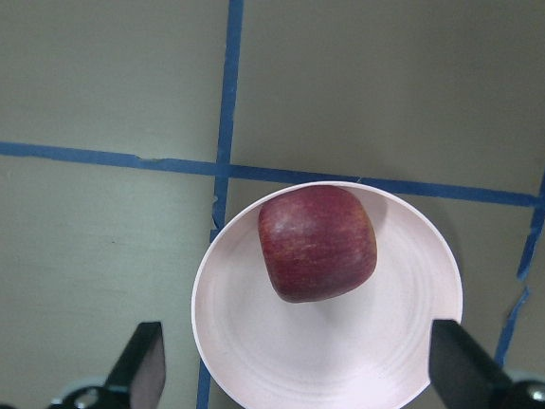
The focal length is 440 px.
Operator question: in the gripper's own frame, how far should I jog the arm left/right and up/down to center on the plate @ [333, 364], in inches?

Shift 1.6 inches right and 4.5 inches down.

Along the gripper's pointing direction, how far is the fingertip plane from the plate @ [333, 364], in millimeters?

Still 182 millimeters.

